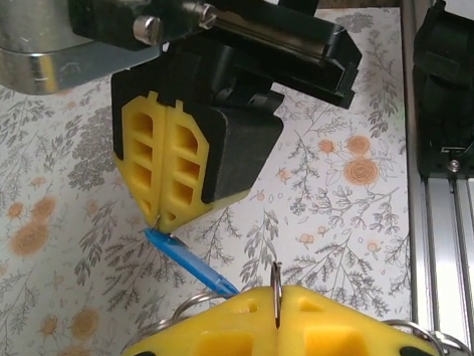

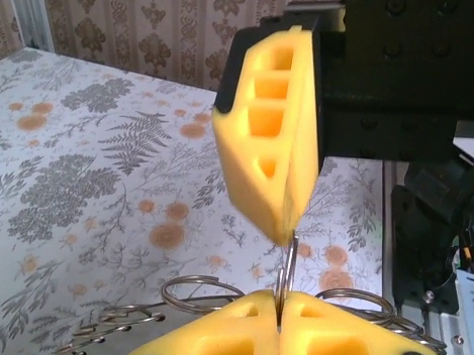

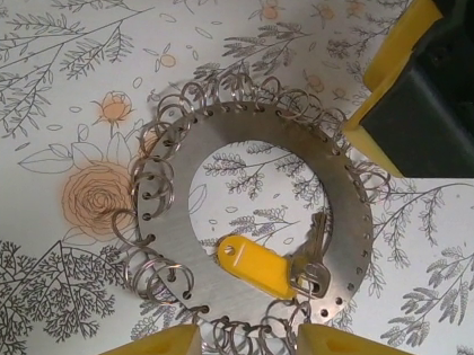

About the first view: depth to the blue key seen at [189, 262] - 16.5cm
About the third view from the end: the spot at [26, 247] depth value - 48.1cm
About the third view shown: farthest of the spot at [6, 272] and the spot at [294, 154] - The spot at [294, 154]
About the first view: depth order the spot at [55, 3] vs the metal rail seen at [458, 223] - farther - The metal rail seen at [458, 223]
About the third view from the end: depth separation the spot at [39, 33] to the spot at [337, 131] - 41.8cm
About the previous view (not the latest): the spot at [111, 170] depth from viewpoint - 54.8cm
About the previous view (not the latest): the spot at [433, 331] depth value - 40.3cm
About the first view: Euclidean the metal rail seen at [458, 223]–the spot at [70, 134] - 52.3cm
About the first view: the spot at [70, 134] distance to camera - 58.7cm
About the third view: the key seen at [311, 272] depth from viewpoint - 24.3cm
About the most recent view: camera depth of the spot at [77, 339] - 19.9cm
